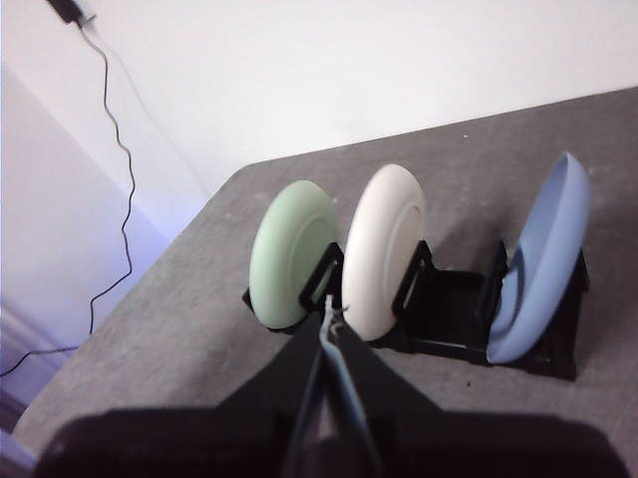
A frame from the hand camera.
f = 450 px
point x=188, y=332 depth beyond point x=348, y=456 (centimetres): 67.6
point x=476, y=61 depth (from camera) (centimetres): 75.4
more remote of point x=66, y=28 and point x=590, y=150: point x=66, y=28
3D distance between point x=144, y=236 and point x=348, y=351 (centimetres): 151.0
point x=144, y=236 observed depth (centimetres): 148.6
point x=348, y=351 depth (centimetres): 10.4
